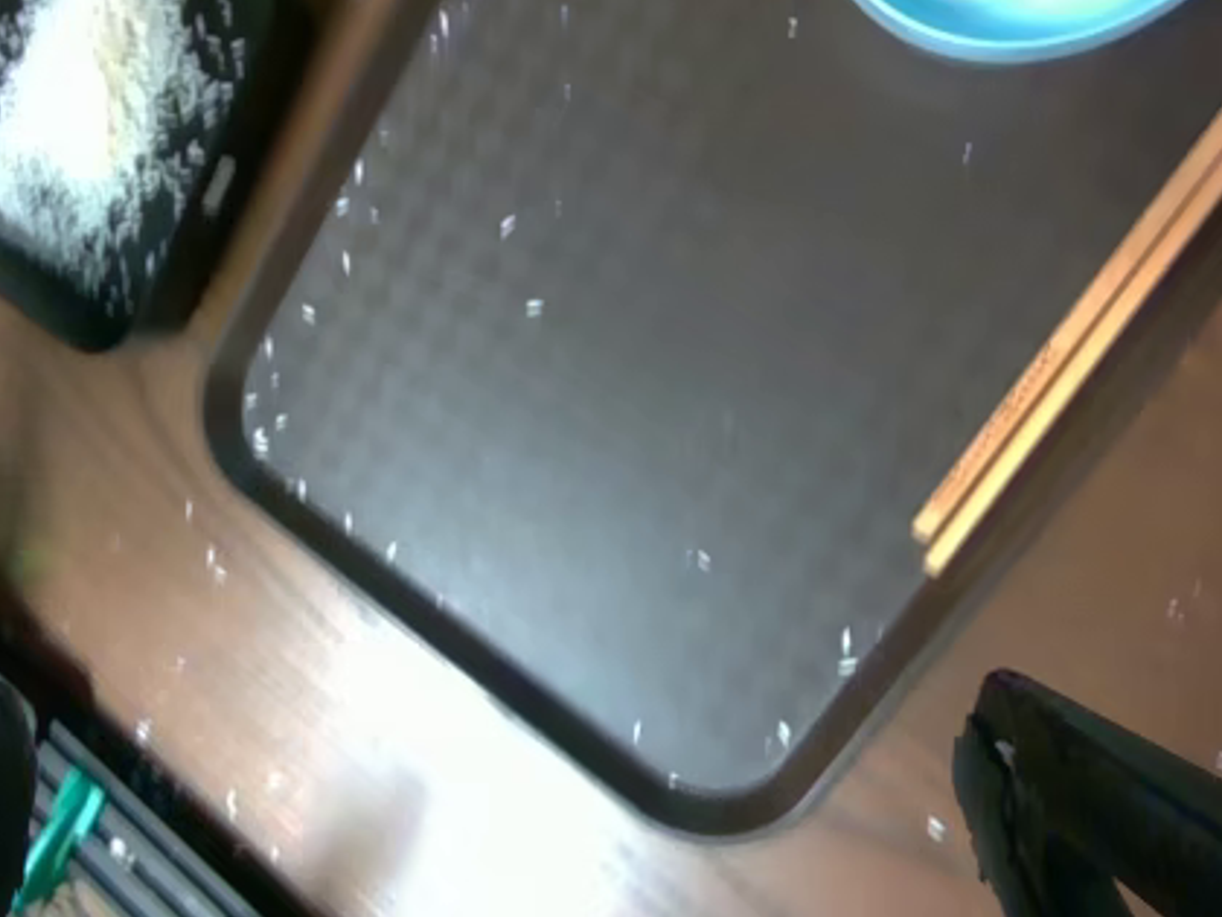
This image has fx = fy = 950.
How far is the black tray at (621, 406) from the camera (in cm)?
35.3
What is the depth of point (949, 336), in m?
0.318
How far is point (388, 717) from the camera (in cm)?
40.8
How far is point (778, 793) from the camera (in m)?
0.344
